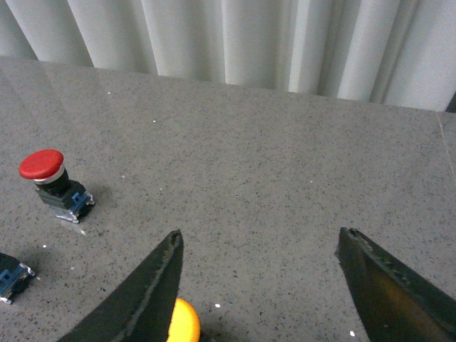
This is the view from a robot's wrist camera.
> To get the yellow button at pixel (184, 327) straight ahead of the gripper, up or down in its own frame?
down
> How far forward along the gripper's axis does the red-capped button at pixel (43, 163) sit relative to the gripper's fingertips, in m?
about 0.158 meters
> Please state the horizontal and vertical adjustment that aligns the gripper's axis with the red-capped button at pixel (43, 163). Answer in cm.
left by 18.2 centimeters and down by 5.4 centimeters
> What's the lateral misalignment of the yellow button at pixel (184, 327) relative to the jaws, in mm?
left by 33 millimeters
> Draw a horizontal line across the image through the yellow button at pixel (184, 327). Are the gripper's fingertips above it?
yes
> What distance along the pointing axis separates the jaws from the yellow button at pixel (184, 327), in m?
about 0.019 meters
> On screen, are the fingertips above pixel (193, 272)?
yes
